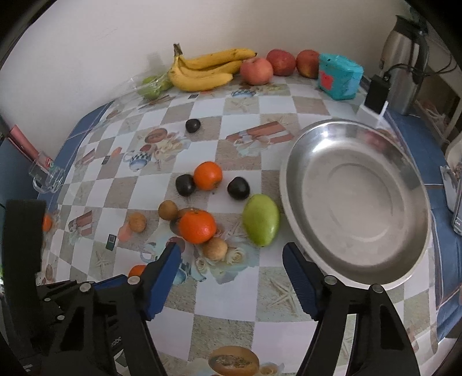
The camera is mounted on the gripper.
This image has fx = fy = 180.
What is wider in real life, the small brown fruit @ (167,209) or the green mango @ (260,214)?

green mango

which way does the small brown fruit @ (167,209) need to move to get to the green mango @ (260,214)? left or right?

right

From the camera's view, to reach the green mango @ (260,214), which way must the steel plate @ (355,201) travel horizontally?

left

